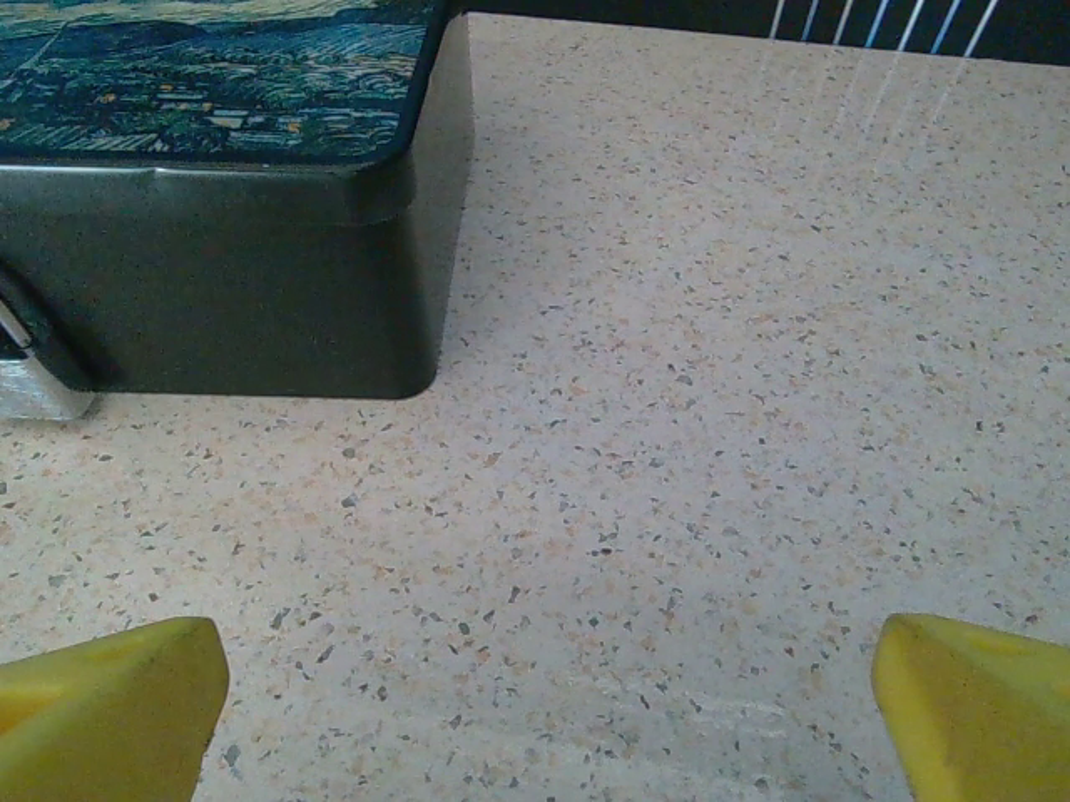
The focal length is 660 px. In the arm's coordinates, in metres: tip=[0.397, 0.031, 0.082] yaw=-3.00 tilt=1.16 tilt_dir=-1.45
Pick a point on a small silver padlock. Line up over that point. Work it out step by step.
Small silver padlock: pixel (42, 380)
Spot straight below the gripper: (535, 763)
Error right in the image ≈ -0.145 m
Error up in the image ≈ 0.094 m
Image right, in the arm's axes = (cos(yaw), sin(yaw)) = (cos(-3.00), sin(-3.00)) = (-0.990, -0.141)
Image up, in the arm's axes = (-sin(yaw), cos(yaw)) = (0.141, -0.990)
Move = error right × image right + error up × image up = -0.145 × (-0.990, -0.141) + 0.094 × (0.141, -0.990) = (0.157, -0.073) m
Goal = tip + move = (0.397, 0.031) + (0.157, -0.073) = (0.554, -0.042) m
Distance to move = √(0.157² + (-0.073)²) = 0.173 m
Lined up already (within 0.02 m)? 0.173 ≥ 0.02, so no
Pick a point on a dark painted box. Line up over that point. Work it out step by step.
Dark painted box: pixel (231, 182)
Spot straight below the gripper: (535, 763)
Error right in the image ≈ -0.071 m
Error up in the image ≈ 0.099 m
Image right, in the arm's axes = (cos(yaw), sin(yaw)) = (cos(-3.00), sin(-3.00)) = (-0.990, -0.141)
Image up, in the arm's axes = (-sin(yaw), cos(yaw)) = (0.141, -0.990)
Move = error right × image right + error up × image up = -0.071 × (-0.990, -0.141) + 0.099 × (0.141, -0.990) = (0.084, -0.088) m
Goal = tip + move = (0.397, 0.031) + (0.084, -0.088) = (0.481, -0.057) m
Distance to move = √(0.084² + (-0.088)²) = 0.122 m
Lined up already (within 0.02 m)? 0.122 ≥ 0.02, so no
